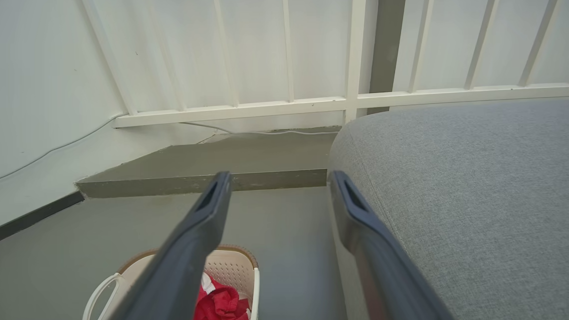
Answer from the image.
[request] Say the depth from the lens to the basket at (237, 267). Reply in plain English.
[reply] The range from the camera to the basket at (237, 267) is 486 millimetres.
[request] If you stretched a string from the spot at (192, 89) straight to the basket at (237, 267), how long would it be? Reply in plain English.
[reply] The real-world distance between the spot at (192, 89) and the basket at (237, 267) is approximately 799 millimetres.
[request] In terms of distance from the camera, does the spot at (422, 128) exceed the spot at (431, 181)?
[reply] yes
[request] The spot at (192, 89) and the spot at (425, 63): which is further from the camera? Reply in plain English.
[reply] Checking the spot at (192, 89) against the spot at (425, 63), the farther from the camera turns out to be the spot at (192, 89).
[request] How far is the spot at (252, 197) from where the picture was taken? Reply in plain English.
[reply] The range from the camera to the spot at (252, 197) is 829 millimetres.
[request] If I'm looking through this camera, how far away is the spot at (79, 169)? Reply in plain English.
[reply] Measured from the camera, the spot at (79, 169) is 843 millimetres away.
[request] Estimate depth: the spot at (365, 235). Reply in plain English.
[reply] The distance between the lens and the spot at (365, 235) is 77 millimetres.
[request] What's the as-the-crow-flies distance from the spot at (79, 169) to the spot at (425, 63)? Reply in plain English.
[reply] The estimated distance from the spot at (425, 63) to the spot at (79, 169) is 1276 millimetres.
